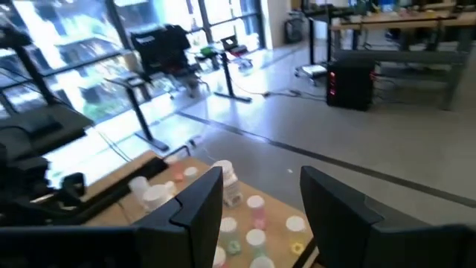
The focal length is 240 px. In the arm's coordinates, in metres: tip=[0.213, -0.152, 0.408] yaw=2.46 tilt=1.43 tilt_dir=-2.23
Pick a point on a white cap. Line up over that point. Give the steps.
White cap: pixel (294, 222)
Going straight down, the gripper lands: below the picture
Offset right in the picture ≈ 0.027 m
Offset up in the picture ≈ 0.149 m
Picture right, in the arm's axes = (cos(yaw), sin(yaw)) = (cos(2.46), sin(2.46)) = (-0.777, 0.630)
Picture up, in the arm's axes = (-sin(yaw), cos(yaw)) = (-0.630, -0.777)
Move = offset right × picture right + offset up × picture up = 0.027 × (-0.777, 0.630) + 0.149 × (-0.630, -0.777) = (-0.115, -0.099) m
Goal = tip + move = (0.213, -0.152) + (-0.115, -0.099) = (0.098, -0.251) m
Distance to move = √((-0.115)² + (-0.099)²) = 0.152 m
Lined up already (within 0.02 m)? 0.152 ≥ 0.02, so no
